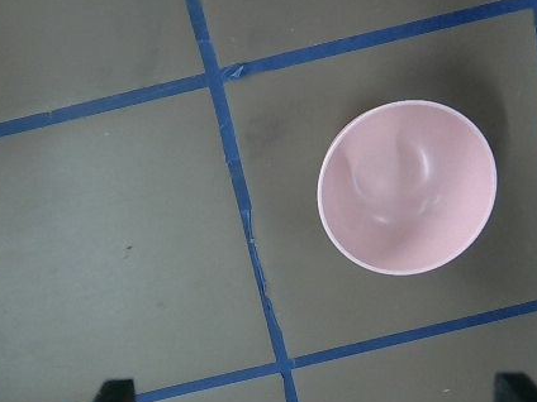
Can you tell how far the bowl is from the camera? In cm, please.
43.8 centimetres
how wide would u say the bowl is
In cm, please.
11.8 centimetres
